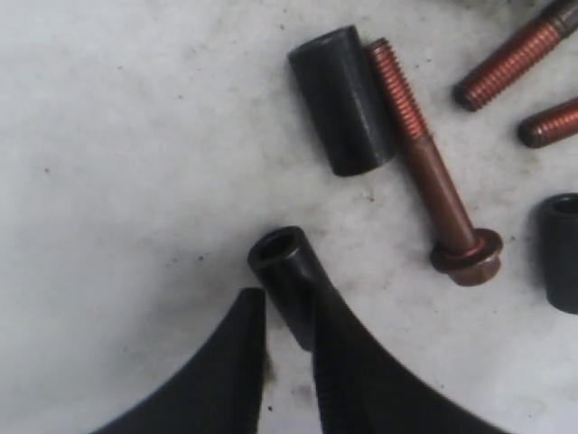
Operator: If I'm looking through this camera, how far away is the surface at column 249, row 407? Report lengths in mm.
Robot: Estimated at 80 millimeters.
Operator: Tell me how far into the scene the black sleeve at pixel column 279, row 252 sits, measured from the camera. Report lengths in mm.
Robot: Somewhere near 127 millimeters.
Operator: Pick the nearer of the surface at column 171, row 241 and the surface at column 394, row 379.
Robot: the surface at column 394, row 379
Operator: Tell me which of the surface at column 486, row 380 and the surface at column 169, row 343 sits nearer to the lens.
Robot: The surface at column 169, row 343 is closer to the camera.
